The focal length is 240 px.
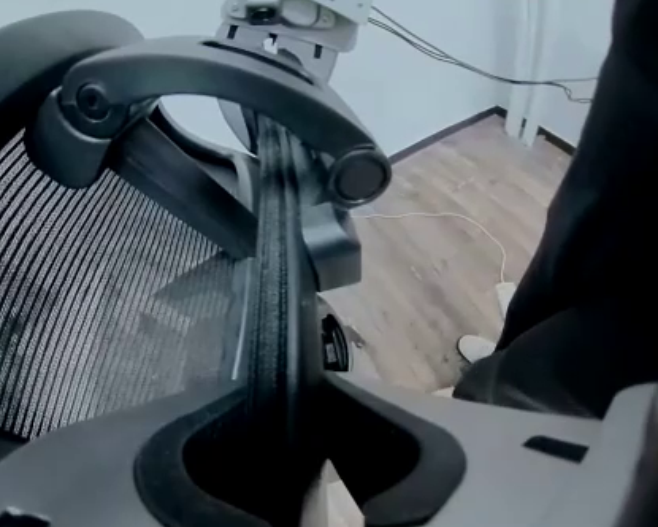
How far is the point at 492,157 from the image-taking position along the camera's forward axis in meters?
1.527

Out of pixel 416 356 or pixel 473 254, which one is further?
pixel 473 254

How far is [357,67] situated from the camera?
112.3cm

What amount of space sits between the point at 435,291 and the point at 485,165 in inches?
42.17

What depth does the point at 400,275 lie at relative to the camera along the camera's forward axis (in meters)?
1.228

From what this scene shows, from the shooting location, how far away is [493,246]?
3.887 ft

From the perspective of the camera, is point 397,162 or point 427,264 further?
point 397,162

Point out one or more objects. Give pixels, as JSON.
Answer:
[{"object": "mesh", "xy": [61, 323]}]

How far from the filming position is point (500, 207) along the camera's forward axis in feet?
4.272

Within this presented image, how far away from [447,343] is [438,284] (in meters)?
0.291

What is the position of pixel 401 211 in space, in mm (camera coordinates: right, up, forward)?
(450, 315, 1445)

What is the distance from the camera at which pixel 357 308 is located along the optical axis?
1178mm

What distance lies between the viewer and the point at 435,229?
132.8 cm

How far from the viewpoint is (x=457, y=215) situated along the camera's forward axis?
4.408 ft

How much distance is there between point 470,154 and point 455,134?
300 millimetres

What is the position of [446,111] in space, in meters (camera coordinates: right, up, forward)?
(0.910, 1.135, 1.579)

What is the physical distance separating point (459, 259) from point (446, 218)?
28.7 cm
